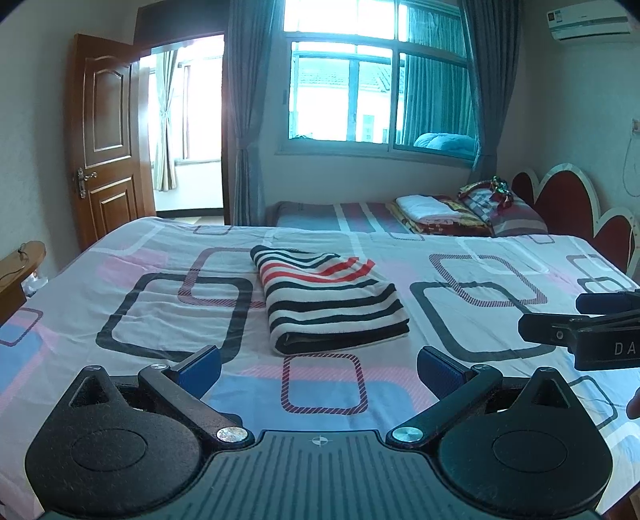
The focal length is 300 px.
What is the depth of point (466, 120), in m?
2.408
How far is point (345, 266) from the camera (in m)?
0.577
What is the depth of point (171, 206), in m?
3.325
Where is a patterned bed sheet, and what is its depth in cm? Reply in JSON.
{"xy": [160, 304], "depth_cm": 49.8}
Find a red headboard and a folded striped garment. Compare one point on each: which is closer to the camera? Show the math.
Red headboard: at (568, 204), depth ≈ 153.3 cm
Folded striped garment: at (328, 302), depth ≈ 46.6 cm
Depths: 46.6 < 153.3
Closer to the camera: folded striped garment
